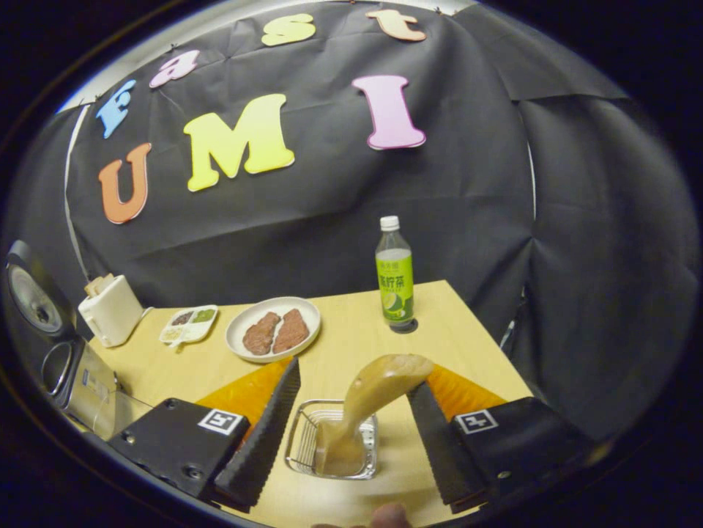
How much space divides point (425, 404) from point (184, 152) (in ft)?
2.819

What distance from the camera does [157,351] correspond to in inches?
14.76

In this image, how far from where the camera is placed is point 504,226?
0.622 m

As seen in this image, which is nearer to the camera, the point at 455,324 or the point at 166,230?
the point at 455,324

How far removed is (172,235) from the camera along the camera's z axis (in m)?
0.600

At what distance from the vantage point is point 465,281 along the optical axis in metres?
0.696

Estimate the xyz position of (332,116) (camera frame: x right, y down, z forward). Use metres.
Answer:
(-0.053, -0.466, 0.535)

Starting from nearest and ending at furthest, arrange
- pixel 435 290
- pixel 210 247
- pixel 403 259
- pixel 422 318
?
pixel 403 259 < pixel 422 318 < pixel 435 290 < pixel 210 247

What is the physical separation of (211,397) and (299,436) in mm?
211

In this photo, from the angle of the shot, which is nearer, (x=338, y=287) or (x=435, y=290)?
(x=435, y=290)

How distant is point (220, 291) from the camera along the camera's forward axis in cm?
68.4

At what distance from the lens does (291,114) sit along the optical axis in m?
0.527

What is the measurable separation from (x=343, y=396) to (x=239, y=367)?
0.203 meters

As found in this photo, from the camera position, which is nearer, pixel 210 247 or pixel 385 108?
pixel 385 108

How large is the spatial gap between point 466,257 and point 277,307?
0.565m

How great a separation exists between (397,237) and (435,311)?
0.188m

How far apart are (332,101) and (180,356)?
830 millimetres

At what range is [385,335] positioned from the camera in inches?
15.32

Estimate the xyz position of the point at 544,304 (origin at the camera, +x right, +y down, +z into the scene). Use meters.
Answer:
(0.670, 0.155, 0.599)

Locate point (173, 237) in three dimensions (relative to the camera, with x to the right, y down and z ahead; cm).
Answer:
(-58.2, -10.3, 60.2)

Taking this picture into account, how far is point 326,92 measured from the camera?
1.664 feet

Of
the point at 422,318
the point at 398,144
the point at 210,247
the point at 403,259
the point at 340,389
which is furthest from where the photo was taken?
the point at 210,247

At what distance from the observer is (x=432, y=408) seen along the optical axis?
8.0 cm
